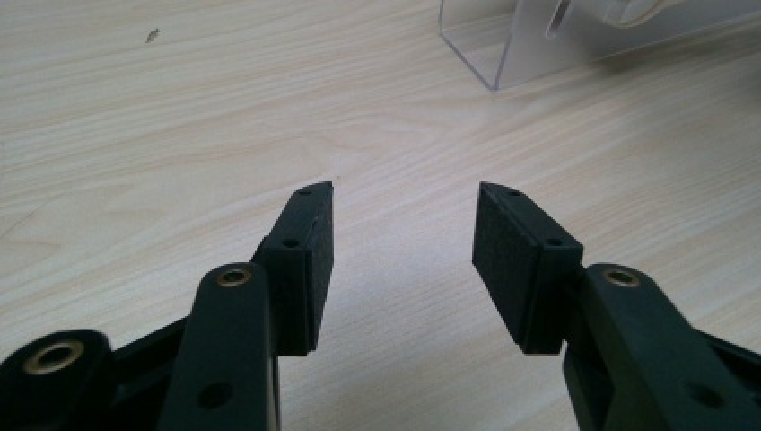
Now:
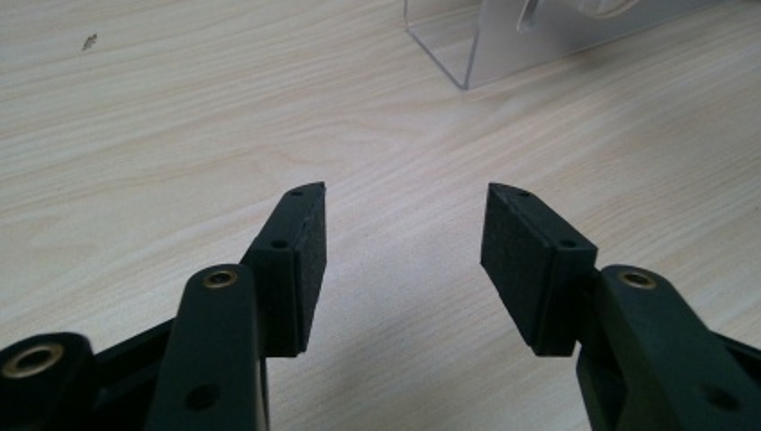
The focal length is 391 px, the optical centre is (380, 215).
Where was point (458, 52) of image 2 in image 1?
[488, 56]
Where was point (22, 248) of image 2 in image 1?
[101, 210]
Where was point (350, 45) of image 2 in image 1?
[389, 46]
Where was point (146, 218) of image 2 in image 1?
[207, 189]
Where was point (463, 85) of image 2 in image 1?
[493, 85]
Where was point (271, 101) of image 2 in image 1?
[317, 93]
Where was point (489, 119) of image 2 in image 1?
[515, 116]
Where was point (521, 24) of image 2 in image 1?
[549, 31]
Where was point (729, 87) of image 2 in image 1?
[743, 96]
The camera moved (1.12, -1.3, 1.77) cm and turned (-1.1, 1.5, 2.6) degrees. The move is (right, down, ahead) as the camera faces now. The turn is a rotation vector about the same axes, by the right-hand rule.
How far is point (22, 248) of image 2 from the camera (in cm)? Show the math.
In image 1: (101, 210)
Lens distortion: small
Without the rotation = (101, 210) rotated by (1.1, -1.5, -2.6) degrees = (85, 215)
Shift in x = 85 − 22 = 63 px
Pixels from centre = 85 − 380 = -295 px
Depth = (focal length × move right − pixels from centre × move ahead) / shift = (391 × 1.12 − (-295) × 1.77) / 63 = (437.92 − (-522.15)) / 63 = 960.07 / 63 = 15.2 cm
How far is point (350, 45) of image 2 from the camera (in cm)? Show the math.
In image 1: (389, 46)
Lens distortion: small
Without the rotation = (389, 46) rotated by (1.1, -1.5, -2.6) degrees = (371, 37)
Shift in x = 371 − 350 = 21 px
Pixels from centre = 371 − 380 = -9 px
Depth = (focal length × move right − pixels from centre × move ahead) / shift = (391 × 1.12 − (-9) × 1.77) / 21 = (437.92 − (-15.93)) / 21 = 453.85 / 21 = 21.6 cm
